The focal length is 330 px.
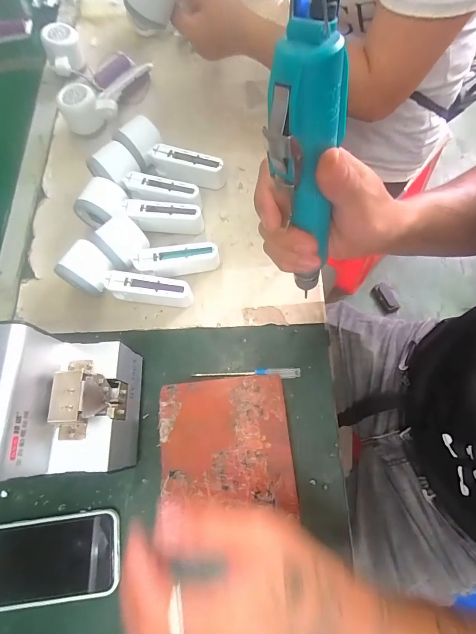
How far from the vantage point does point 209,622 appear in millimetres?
187

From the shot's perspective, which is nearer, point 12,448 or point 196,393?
point 12,448

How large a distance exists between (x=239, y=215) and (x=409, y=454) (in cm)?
41.0

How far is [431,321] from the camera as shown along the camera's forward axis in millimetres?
556

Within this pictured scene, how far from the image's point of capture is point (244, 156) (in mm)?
501

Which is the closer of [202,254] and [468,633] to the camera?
[468,633]

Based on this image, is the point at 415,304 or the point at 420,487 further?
the point at 415,304

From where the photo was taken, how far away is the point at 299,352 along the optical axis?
401 millimetres

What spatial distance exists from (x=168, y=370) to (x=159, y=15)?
45.1 cm

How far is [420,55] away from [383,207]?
321 mm

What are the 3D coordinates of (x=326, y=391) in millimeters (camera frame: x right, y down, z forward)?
(101, 85, 382)

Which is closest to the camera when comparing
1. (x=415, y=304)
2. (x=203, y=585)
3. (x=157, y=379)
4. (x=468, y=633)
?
(x=203, y=585)

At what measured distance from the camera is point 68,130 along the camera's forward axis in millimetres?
530

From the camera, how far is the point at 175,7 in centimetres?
42.8

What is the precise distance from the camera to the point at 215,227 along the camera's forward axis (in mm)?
467

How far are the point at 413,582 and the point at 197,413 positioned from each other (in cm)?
36.8

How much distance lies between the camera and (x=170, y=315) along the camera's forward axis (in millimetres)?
428

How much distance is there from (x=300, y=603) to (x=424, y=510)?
334mm

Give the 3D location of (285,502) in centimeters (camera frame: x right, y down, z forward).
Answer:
(4.5, 17.4, 31.4)

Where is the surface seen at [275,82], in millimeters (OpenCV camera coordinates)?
(18, -115, 163)

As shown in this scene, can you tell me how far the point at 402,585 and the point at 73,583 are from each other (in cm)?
39.4

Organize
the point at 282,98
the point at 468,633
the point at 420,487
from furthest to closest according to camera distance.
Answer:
the point at 420,487, the point at 468,633, the point at 282,98

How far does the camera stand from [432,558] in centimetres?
44.4
